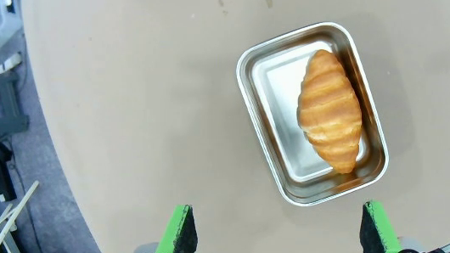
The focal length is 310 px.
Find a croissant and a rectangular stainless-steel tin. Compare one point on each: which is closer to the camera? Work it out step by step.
Croissant: pixel (329, 109), depth: about 32.8 cm
Rectangular stainless-steel tin: pixel (271, 70), depth: about 36.4 cm
Compare the depths: 32.8 < 36.4
Answer: croissant
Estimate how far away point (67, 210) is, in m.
1.31
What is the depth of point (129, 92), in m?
0.38
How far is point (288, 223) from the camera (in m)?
0.40
